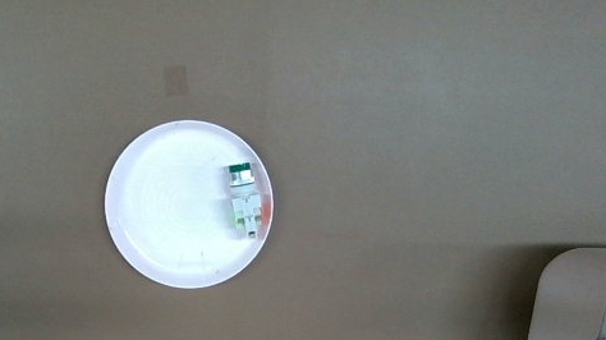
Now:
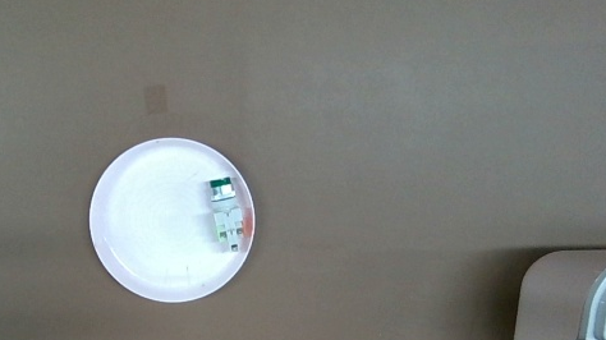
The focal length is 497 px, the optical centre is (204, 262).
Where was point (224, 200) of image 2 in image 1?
[243, 185]
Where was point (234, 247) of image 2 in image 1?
[251, 234]
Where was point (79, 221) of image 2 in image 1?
[94, 203]
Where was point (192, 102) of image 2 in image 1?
[213, 85]
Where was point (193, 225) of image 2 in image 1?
[210, 210]
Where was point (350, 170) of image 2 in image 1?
[371, 159]
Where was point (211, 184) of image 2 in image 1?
[230, 169]
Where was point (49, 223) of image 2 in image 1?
[63, 204]
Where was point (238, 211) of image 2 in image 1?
[257, 197]
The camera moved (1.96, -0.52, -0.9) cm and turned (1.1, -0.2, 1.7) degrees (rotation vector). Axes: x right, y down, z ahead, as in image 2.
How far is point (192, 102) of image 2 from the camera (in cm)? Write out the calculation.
Match in image 1: (213, 85)
Lens distortion: small
Without the rotation = (213, 85) rotated by (-1.1, 0.2, -1.7) degrees = (210, 95)
Shift in x = 210 − 192 = 18 px
Pixels from centre = 210 − 204 = 6 px
Depth = (focal length × move right − pixels from centre × move ahead) / shift = (497 × 1.96 − 6 × (-0.9)) / 18 = (974.12 − (-5.4)) / 18 = 979.52 / 18 = 54.4 cm
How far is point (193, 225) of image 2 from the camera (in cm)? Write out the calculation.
Match in image 1: (210, 210)
Lens distortion: small
Without the rotation = (210, 210) rotated by (-1.1, 0.2, -1.7) degrees = (210, 219)
Shift in x = 210 − 193 = 17 px
Pixels from centre = 210 − 204 = 6 px
Depth = (focal length × move right − pixels from centre × move ahead) / shift = (497 × 1.96 − 6 × (-0.9)) / 17 = (974.12 − (-5.4)) / 17 = 979.52 / 17 = 57.6 cm
